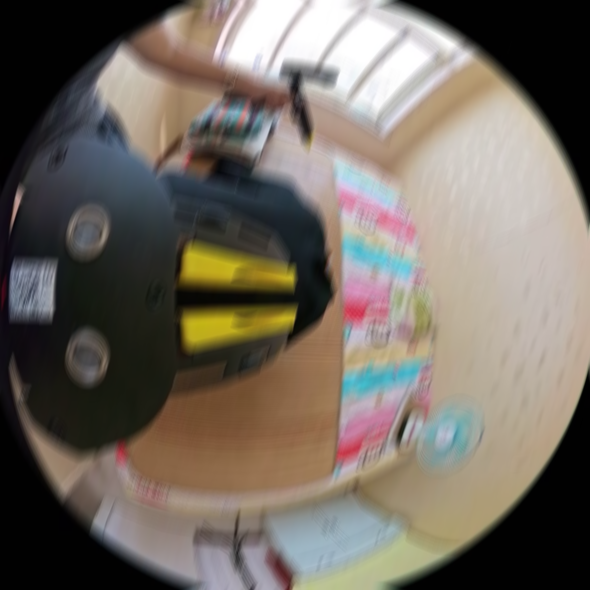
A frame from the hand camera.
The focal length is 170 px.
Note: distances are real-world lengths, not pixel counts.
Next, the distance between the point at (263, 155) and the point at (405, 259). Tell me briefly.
roughly 43.6 inches
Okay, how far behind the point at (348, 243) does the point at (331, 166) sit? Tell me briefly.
Close to 5.9 inches.
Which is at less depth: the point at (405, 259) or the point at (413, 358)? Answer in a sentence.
That would be the point at (413, 358).
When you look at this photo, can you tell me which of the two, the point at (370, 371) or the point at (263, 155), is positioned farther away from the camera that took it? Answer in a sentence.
It's the point at (263, 155).
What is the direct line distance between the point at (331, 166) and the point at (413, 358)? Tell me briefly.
Looks like 53.0 inches.
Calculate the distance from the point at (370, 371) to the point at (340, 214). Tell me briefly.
About 32.4 inches.
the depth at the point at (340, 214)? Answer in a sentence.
The point at (340, 214) sits about 34.3 inches away.
